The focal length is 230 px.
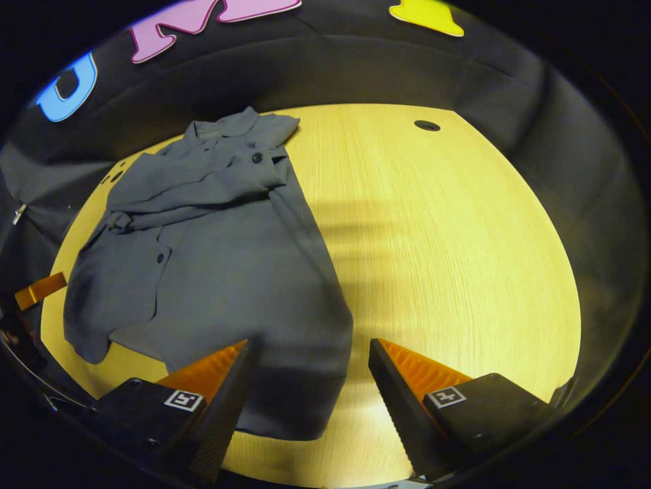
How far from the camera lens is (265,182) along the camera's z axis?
9.45 inches

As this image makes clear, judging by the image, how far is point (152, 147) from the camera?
0.493 metres

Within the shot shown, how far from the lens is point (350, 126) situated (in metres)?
0.391

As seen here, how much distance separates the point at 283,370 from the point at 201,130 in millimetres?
613

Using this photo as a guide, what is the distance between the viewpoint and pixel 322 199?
276 millimetres

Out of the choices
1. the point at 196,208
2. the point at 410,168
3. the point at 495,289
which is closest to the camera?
the point at 495,289

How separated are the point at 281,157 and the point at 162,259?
0.211 metres

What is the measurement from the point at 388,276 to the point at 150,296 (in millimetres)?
273

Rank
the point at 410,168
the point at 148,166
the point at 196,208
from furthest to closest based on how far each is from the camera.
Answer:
1. the point at 148,166
2. the point at 410,168
3. the point at 196,208

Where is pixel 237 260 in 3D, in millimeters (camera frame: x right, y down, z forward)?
(-93, 19, 226)

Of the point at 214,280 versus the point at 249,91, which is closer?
the point at 214,280

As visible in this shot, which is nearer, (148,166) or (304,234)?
(304,234)

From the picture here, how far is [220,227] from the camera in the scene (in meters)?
0.255

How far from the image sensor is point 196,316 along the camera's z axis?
0.189m

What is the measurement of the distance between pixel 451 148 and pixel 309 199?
0.297 metres

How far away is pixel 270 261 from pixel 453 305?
192 mm

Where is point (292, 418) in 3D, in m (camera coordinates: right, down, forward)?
(-0.023, 0.162, 0.130)

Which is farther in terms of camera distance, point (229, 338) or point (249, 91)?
point (249, 91)

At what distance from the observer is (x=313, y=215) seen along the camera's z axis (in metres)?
0.251

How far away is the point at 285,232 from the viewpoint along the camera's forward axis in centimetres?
24.4

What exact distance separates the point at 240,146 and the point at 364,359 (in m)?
0.422

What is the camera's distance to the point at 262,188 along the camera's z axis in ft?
0.801

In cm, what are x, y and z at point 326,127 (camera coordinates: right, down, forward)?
(0.7, -26.4, 39.3)
